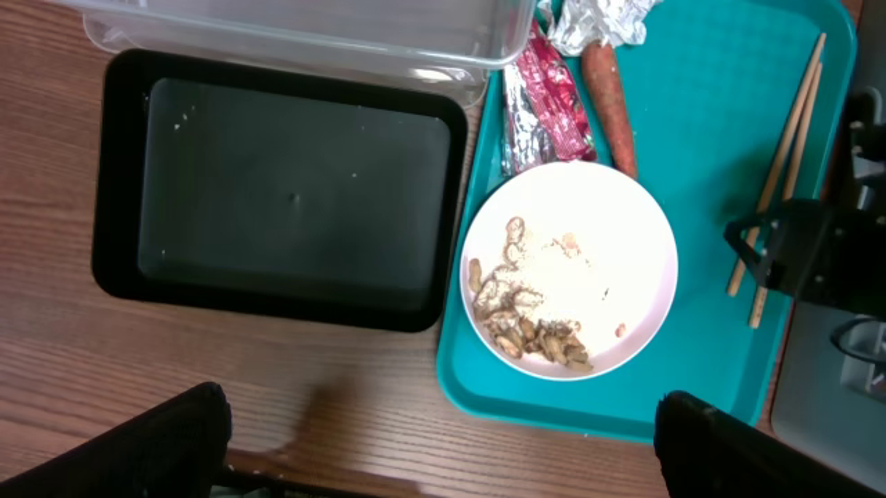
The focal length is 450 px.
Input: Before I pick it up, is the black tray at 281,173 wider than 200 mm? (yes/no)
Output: Yes
